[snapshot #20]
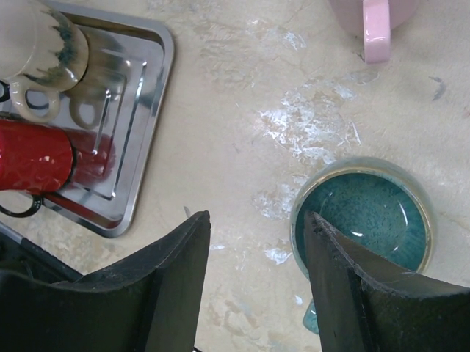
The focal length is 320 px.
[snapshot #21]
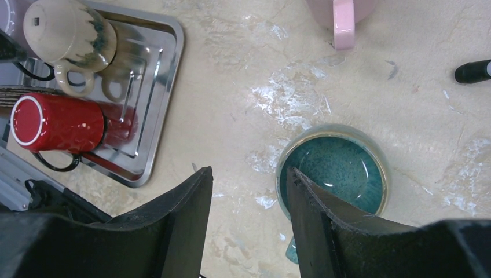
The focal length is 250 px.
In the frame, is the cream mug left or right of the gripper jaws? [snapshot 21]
left
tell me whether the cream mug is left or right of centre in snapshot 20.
left
